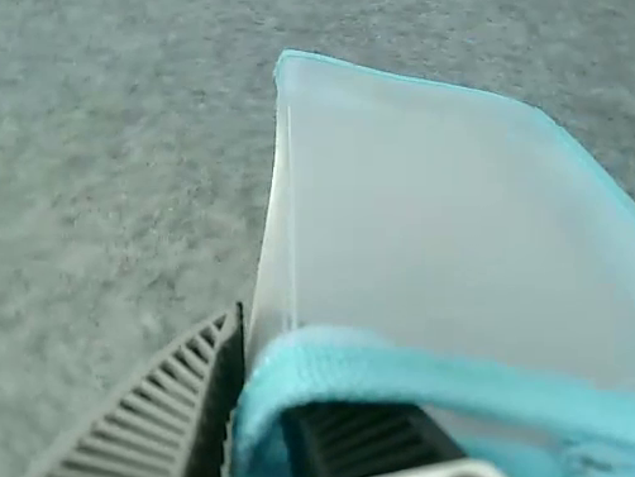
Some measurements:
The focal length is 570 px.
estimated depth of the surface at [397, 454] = 8.6 centimeters
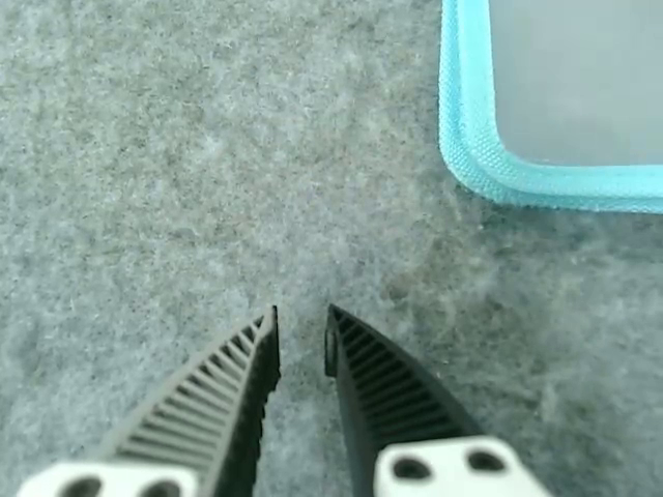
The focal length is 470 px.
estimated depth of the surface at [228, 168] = 16.1 centimeters
